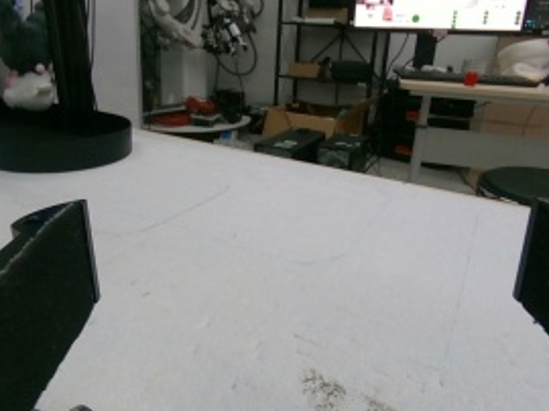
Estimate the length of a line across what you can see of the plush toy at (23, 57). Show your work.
True size: about 10.8 cm
Endpoints: (18, 12), (30, 109)
Apparent size = sqrt((30 - 18)^2 + (109 - 12)^2) = 98 px
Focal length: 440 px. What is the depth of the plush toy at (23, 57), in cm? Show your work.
Depth = focal length * true size / apparent size = 440 * 10.8 / 98 = 48.5 cm
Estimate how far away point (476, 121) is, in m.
2.303
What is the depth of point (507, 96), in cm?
126.3
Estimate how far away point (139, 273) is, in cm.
25.5
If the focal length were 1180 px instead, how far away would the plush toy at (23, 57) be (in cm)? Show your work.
Depth = focal length * true size / apparent size = 1180 * 10.8 / 98 = 130.0 cm
